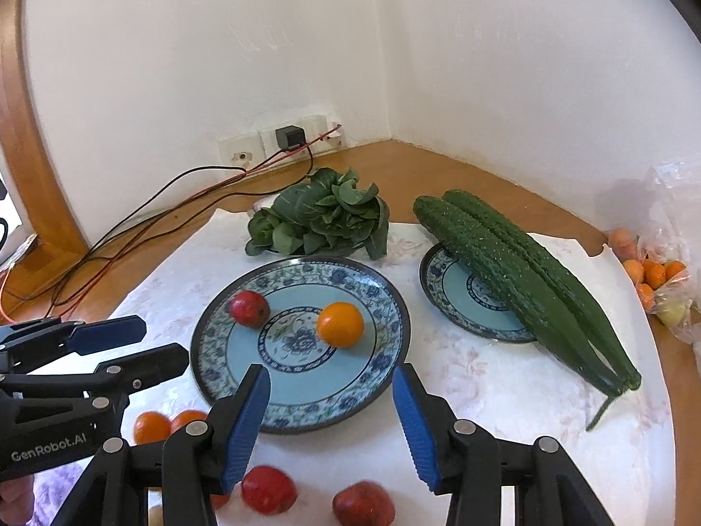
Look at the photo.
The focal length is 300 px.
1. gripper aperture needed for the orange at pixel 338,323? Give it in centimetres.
3.4 cm
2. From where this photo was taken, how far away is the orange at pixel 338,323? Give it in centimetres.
20.9 cm
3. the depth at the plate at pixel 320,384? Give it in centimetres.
20.3 cm
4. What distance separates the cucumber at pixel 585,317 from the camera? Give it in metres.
0.157 m
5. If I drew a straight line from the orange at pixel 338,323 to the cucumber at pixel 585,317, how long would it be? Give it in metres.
0.187 m
